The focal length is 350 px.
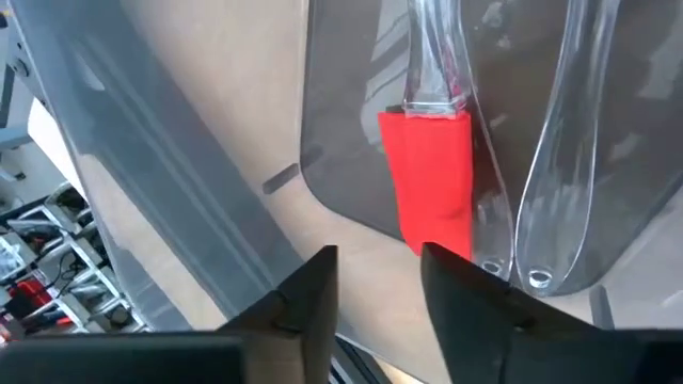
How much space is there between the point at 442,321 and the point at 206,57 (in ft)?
0.450

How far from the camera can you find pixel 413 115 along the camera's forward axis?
10.6 centimetres

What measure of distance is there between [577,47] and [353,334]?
16.9 cm

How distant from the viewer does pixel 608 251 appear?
109 millimetres

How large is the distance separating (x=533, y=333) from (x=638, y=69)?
0.074m

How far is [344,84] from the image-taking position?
0.404 feet

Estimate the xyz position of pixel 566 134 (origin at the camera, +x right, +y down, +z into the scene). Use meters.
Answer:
(0.063, -0.017, 0.098)

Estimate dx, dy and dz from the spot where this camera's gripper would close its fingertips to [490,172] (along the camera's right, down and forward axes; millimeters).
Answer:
(38, -27, 3)

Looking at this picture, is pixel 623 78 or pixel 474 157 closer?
pixel 623 78

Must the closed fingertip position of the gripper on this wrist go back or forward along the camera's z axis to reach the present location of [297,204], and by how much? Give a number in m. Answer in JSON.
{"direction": "forward", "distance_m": 0.058}

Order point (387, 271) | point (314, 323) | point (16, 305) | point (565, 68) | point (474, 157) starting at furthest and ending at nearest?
point (16, 305) > point (387, 271) > point (474, 157) > point (565, 68) > point (314, 323)

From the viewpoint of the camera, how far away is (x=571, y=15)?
8.4cm

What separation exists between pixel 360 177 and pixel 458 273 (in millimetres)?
68

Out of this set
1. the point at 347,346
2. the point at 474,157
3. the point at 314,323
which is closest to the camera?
the point at 314,323

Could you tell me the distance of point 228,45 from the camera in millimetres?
138

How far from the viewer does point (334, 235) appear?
0.166 m

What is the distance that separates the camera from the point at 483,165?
113 mm

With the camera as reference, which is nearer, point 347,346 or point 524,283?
point 524,283

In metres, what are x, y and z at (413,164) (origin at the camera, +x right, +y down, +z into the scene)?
(0.022, -0.010, 0.111)

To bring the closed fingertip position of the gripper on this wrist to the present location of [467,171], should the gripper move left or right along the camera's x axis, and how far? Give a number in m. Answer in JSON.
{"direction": "right", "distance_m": 0.028}

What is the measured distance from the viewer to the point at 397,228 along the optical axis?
5.71 inches

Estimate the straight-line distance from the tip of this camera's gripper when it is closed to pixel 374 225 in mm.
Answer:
42

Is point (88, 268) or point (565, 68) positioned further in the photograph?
point (88, 268)

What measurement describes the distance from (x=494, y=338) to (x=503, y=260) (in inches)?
2.79

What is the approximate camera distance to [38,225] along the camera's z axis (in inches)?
47.32

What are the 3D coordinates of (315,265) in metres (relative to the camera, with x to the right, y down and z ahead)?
(-0.007, 0.018, 0.088)
